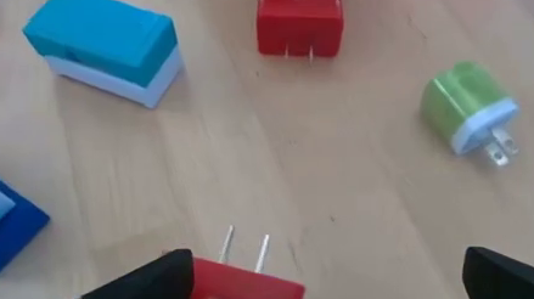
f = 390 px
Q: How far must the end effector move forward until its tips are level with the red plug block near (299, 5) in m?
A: 0.131
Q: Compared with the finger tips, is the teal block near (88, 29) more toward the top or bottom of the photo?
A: top
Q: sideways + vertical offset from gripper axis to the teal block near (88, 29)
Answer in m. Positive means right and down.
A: [-0.109, -0.067]
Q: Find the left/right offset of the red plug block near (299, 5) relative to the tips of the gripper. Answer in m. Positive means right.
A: -0.010
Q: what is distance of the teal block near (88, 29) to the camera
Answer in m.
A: 0.182
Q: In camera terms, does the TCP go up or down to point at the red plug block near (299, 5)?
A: up
